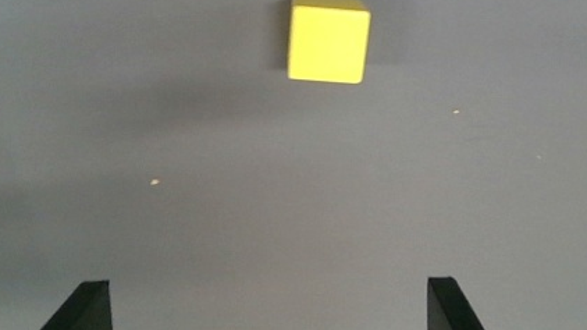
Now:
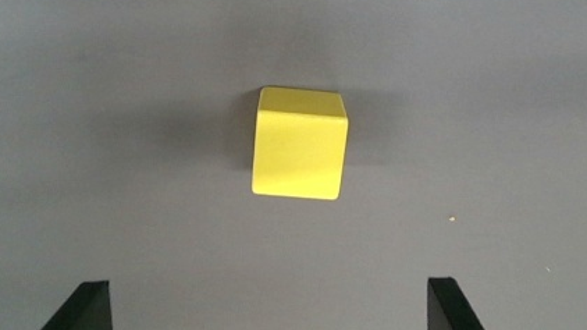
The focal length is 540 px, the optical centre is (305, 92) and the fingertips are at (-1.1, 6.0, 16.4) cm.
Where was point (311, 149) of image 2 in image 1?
[337, 39]
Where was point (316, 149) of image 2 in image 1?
[342, 39]
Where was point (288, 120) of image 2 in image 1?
[319, 13]
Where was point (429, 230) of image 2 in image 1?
[437, 121]
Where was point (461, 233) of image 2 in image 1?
[465, 124]
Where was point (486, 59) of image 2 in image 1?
out of view
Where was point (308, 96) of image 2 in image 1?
[333, 0]
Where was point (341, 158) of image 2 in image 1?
[364, 47]
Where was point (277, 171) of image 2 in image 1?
[309, 59]
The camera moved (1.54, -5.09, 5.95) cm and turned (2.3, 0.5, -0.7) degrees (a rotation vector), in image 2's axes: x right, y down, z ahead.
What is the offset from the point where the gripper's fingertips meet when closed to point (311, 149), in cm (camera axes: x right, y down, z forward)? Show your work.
In image 1: (337, 39)
Lens distortion: small
With the camera's turn undone = (337, 39) rotated by (-2.3, -0.5, 0.7) degrees = (333, 61)
Parallax in y = 61 − 149 = -88 px
Pixels from centre = 61 − 92 = -31 px
Depth = (focal length × move down − pixels from centre × move ahead) / parallax = (540 × (-5.09) − (-31) × 5.95) / (-88) = (-2748.6 − (-184.45)) / (-88) = -2564.15 / (-88) = 29.1 cm
Right of the camera = (x − centre x) × depth / focal length = (311 − 305) × 29.1 / 540 = 0.3 cm
Down from the camera = (y − centre y) × depth / focal length = (149 − 92) × 29.1 / 540 = 3.1 cm
From the fingertips = (right, down, depth) − fingertips = (0.3, 3.1, 29.1) − (-1.1, 6.0, 16.4) = (1.4, -2.9, 12.7) cm
Would the fingertips close on that exact spot? no
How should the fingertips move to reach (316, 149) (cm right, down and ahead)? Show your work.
In image 1: (342, 39)
Lens distortion: small
With the camera's turn undone = (342, 39) rotated by (-2.3, -0.5, 0.7) degrees = (338, 61)
Parallax in y = 61 − 149 = -88 px
Pixels from centre = 61 − 92 = -31 px
Depth = (focal length × move down − pixels from centre × move ahead) / parallax = (540 × (-5.09) − (-31) × 5.95) / (-88) = (-2748.6 − (-184.45)) / (-88) = -2564.15 / (-88) = 29.1 cm
Right of the camera = (x − centre x) × depth / focal length = (316 − 305) × 29.1 / 540 = 0.6 cm
Down from the camera = (y − centre y) × depth / focal length = (149 − 92) × 29.1 / 540 = 3.1 cm
From the fingertips = (right, down, depth) − fingertips = (0.6, 3.1, 29.1) − (-1.1, 6.0, 16.4) = (1.7, -2.9, 12.7) cm
Would the fingertips close on that exact spot? no
